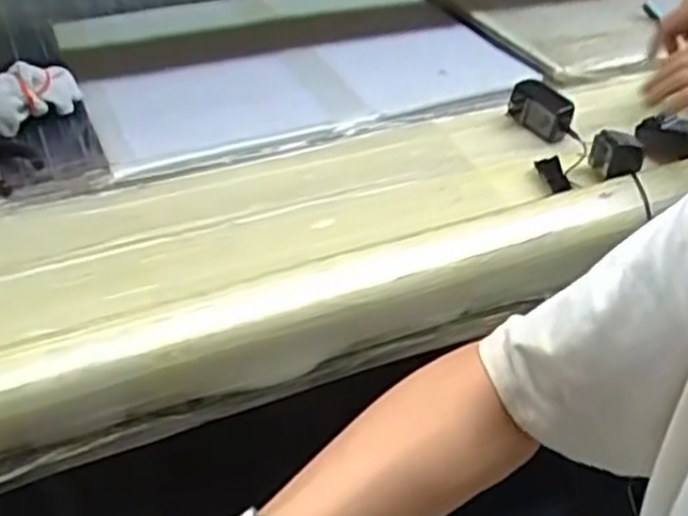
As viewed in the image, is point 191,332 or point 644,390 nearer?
point 644,390

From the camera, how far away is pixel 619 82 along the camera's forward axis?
85.6cm

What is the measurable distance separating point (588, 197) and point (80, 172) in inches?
18.19

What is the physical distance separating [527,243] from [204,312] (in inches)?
10.21

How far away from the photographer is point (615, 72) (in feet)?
2.803

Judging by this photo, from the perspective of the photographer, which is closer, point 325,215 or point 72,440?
point 72,440

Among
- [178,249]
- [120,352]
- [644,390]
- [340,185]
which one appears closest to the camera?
[644,390]

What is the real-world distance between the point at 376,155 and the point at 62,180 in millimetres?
299

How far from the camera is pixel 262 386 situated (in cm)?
54.2

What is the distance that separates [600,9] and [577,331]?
2.444 ft

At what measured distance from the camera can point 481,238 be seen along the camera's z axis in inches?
23.08

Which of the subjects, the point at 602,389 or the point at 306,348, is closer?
the point at 602,389

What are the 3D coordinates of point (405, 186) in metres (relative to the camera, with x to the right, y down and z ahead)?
(0.059, -0.068, 0.709)

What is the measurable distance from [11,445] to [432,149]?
0.466 m

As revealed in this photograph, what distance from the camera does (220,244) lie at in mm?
641

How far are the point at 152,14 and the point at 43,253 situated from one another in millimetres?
417

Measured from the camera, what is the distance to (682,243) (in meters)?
0.340

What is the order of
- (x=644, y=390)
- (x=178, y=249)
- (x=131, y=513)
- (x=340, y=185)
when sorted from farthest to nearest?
(x=340, y=185) → (x=178, y=249) → (x=131, y=513) → (x=644, y=390)

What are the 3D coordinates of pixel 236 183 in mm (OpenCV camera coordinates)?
(-101, -70, 692)

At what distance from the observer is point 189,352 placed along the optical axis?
502 mm

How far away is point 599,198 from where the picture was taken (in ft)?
2.052

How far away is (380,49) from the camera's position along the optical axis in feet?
2.908

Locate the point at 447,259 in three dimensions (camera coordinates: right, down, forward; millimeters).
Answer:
(80, 1, 572)
